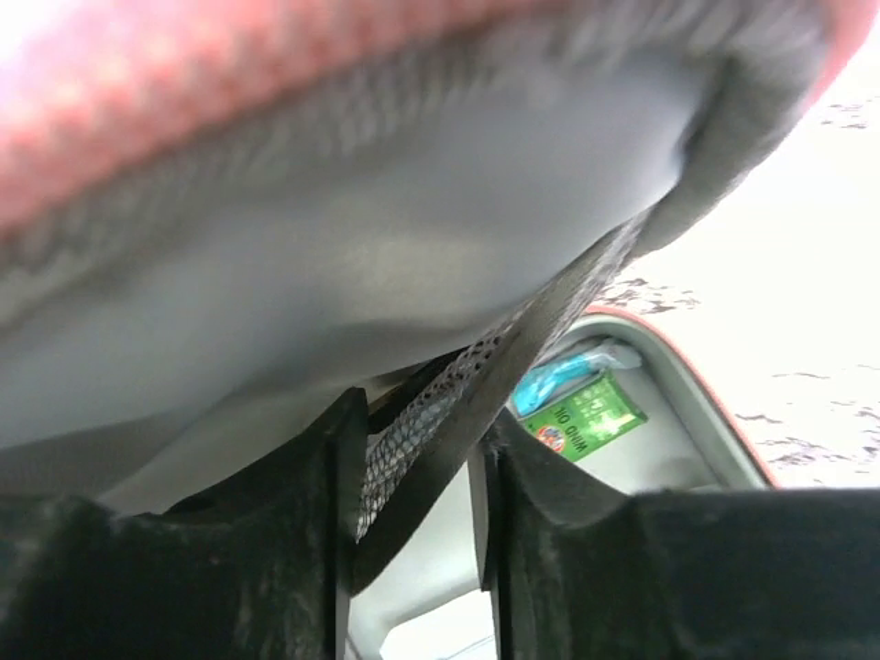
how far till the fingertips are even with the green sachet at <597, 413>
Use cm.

6.6 cm

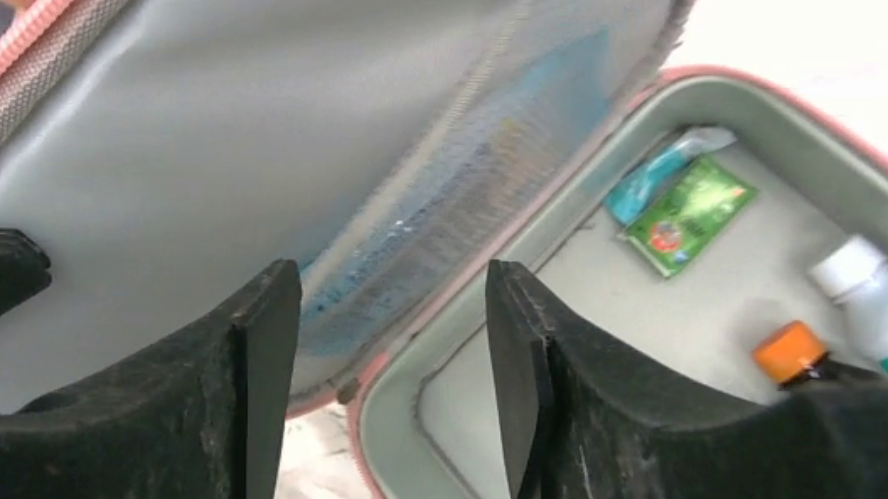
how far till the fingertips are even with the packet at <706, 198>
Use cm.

12.3 cm

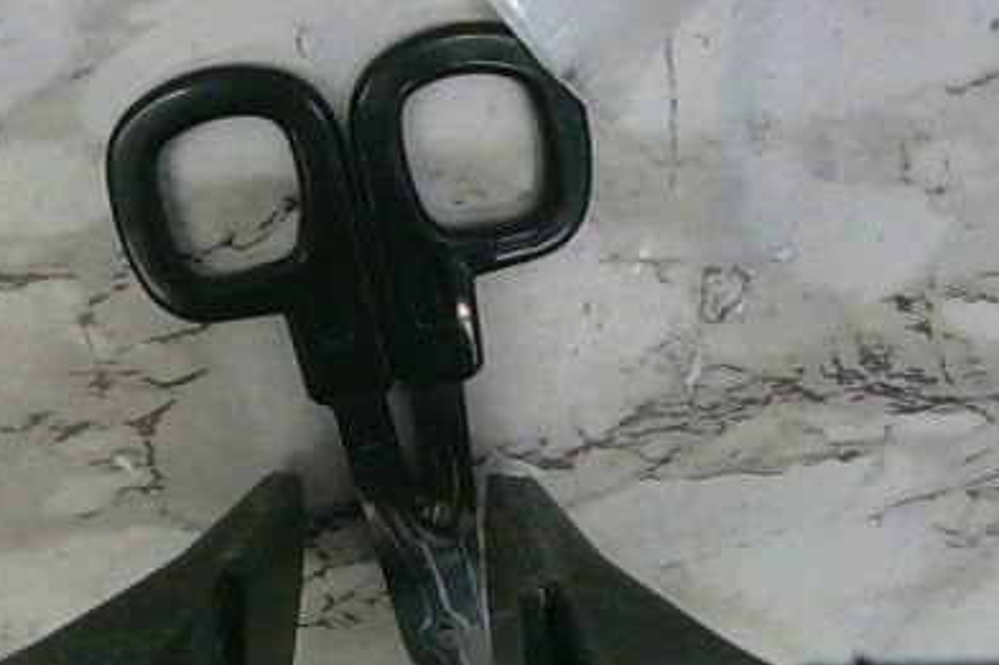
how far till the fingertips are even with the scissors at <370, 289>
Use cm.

1.6 cm

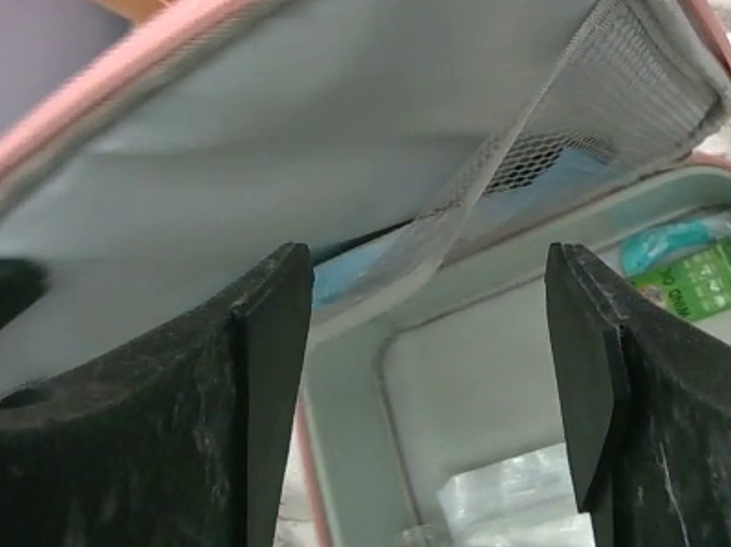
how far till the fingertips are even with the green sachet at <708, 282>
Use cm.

9.7 cm

